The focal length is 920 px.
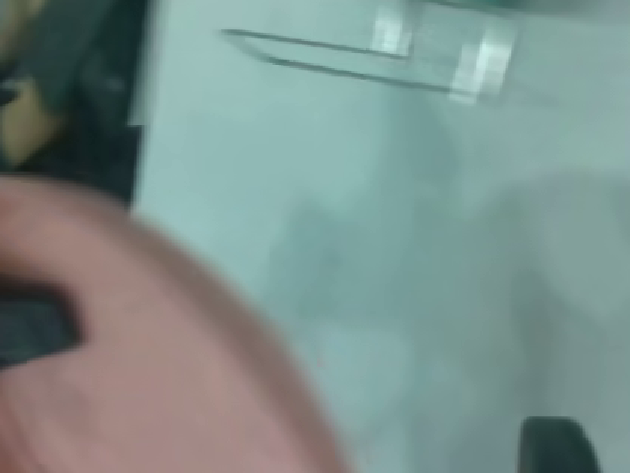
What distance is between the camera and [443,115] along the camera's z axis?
41.0 centimetres

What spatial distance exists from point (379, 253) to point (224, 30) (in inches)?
10.40

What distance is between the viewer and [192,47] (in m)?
0.715

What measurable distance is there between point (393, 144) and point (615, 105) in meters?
0.146

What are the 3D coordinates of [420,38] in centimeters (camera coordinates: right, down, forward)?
(4.9, -9.2, 42.8)

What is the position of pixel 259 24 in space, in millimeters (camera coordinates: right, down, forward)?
(-36, -136, 598)

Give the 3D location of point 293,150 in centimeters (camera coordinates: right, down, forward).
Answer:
(-1.3, -5.2, 55.1)

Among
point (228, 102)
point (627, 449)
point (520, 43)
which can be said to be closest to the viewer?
point (627, 449)

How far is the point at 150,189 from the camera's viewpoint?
820mm

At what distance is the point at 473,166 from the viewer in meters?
0.389

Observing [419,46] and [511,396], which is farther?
[419,46]

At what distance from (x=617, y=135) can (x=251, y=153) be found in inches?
12.98

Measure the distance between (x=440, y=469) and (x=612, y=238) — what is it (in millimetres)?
150

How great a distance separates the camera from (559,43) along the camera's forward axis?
34.3cm

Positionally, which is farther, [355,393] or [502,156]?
[355,393]

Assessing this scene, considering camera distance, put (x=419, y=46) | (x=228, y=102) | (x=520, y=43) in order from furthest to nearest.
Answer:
(x=228, y=102) → (x=419, y=46) → (x=520, y=43)

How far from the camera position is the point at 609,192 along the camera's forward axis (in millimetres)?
319

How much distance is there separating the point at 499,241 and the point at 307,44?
0.691 feet

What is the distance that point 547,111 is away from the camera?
1.142ft

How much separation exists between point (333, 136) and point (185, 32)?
0.272 m

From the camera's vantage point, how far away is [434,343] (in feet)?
1.365

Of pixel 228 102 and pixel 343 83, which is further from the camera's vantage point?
pixel 228 102

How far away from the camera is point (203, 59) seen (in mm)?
693
